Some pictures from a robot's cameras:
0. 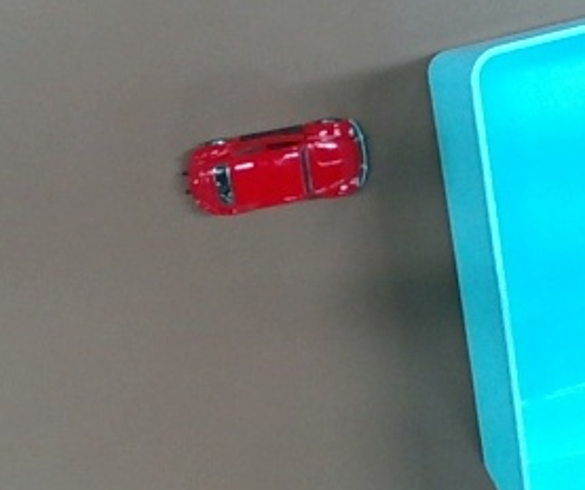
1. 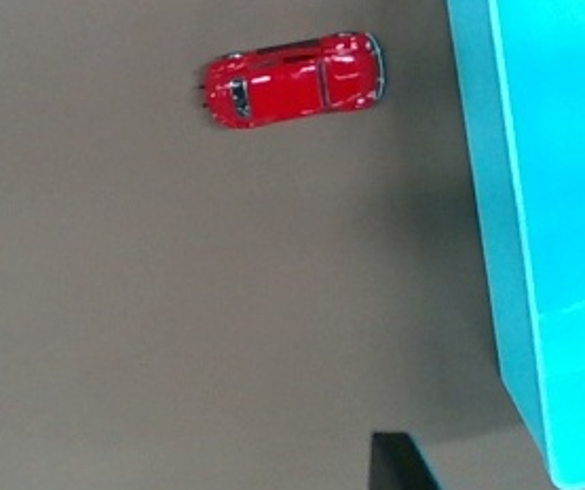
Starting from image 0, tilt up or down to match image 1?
down
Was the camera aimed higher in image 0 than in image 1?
yes
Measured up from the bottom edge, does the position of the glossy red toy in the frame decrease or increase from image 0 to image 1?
increase
